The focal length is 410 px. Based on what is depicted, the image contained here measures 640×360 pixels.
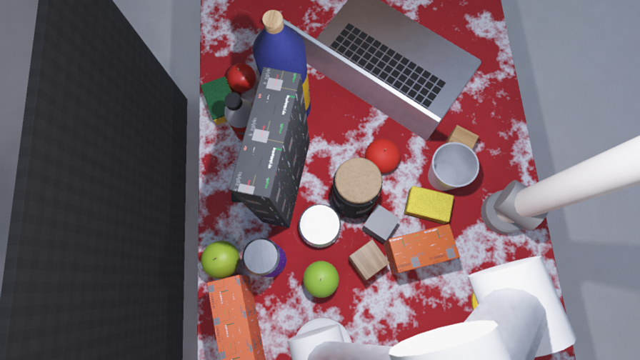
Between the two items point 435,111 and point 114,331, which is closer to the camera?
point 435,111

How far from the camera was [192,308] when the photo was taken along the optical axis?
142.1 cm

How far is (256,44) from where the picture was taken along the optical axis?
0.661 m

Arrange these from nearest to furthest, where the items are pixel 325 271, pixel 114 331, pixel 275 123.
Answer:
pixel 275 123 → pixel 325 271 → pixel 114 331

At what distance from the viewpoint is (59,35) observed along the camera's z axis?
2.711 ft

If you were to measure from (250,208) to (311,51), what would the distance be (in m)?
0.326

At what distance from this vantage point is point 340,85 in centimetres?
91.4

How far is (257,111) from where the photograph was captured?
0.582 meters

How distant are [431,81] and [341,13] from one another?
267 millimetres

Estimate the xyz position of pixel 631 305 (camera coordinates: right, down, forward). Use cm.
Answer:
(106.9, 43.1, 139.5)

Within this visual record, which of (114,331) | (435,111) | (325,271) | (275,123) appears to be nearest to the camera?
(275,123)

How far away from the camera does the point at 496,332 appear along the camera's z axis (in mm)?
289

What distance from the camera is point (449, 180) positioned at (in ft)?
2.795

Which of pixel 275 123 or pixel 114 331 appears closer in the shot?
pixel 275 123

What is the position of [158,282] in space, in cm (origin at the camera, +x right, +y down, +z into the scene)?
(-48.8, 30.9, 122.4)

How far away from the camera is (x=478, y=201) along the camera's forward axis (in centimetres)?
84.3

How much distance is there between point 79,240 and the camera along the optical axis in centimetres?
84.7

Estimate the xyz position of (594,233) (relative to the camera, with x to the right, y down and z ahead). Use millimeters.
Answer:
(987, 194, 1459)

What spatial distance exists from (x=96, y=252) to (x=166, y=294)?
0.429 metres

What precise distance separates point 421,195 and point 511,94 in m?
0.326

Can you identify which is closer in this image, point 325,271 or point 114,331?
point 325,271

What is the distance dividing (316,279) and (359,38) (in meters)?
0.547

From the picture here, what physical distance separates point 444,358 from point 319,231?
53.5cm
